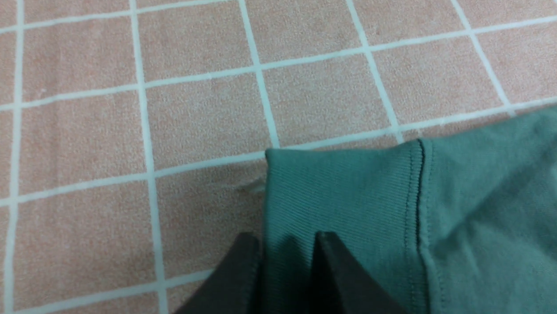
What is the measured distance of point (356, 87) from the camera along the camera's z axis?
0.536 feet

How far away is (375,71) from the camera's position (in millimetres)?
167

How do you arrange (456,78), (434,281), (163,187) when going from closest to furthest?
1. (434,281)
2. (163,187)
3. (456,78)

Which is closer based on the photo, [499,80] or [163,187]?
[163,187]

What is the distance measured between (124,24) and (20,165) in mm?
72

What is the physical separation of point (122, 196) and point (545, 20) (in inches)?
7.69

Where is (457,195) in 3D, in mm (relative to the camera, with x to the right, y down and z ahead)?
(61, 13, 136)

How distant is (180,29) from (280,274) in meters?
0.115

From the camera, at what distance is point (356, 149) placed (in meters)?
0.138

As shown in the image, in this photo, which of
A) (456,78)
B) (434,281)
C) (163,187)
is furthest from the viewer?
(456,78)

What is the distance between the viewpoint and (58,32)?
0.558 ft

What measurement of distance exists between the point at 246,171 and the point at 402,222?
5.7 centimetres

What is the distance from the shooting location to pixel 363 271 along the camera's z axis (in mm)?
91

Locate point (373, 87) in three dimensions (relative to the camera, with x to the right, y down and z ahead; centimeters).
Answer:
(3.9, -2.8, 16.4)

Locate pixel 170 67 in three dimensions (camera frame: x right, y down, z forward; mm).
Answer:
(-44, -37, 165)

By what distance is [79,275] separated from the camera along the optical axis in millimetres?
130

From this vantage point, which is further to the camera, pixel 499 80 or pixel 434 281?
pixel 499 80

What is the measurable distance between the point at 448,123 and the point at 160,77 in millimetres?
116

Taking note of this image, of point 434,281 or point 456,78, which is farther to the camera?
point 456,78

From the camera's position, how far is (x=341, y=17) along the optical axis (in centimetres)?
17.9

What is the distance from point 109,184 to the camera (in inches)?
5.64

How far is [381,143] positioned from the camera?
153mm

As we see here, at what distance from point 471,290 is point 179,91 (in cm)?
12.5
